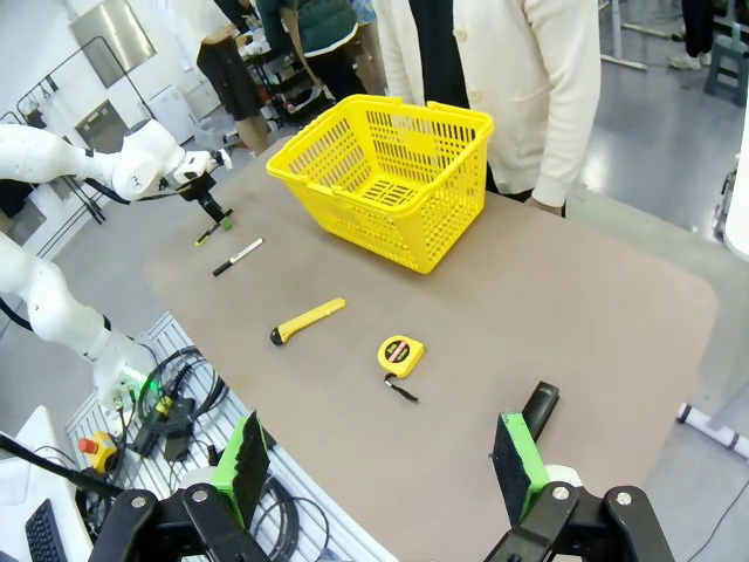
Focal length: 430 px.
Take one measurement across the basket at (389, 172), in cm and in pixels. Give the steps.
Real size ≈ 27.5 cm
Edges: (350, 240), (411, 106)
Apparent size = sqrt((411 - 350)^2 + (240 - 106)^2) = 147 px
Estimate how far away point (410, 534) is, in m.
0.478
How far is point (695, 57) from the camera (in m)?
2.261
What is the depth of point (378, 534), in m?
0.489
